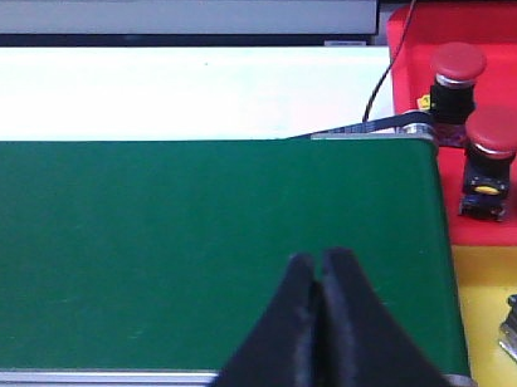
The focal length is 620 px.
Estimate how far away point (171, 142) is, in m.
0.385
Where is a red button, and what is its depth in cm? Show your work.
Position in the image: (457, 60)
Endpoints: (432, 61), (486, 61)
Apparent span = 486 - 432 = 54 px
True span: about 3.6 cm
Distance from the camera = focal length * true span / apparent span = 620 * 3.6 / 54 = 41.3 cm
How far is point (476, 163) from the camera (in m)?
0.393
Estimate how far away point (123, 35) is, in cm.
57.9
